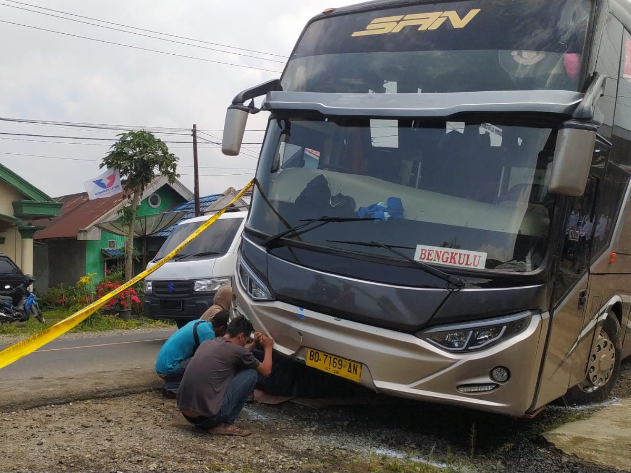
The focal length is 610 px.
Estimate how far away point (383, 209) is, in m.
4.652
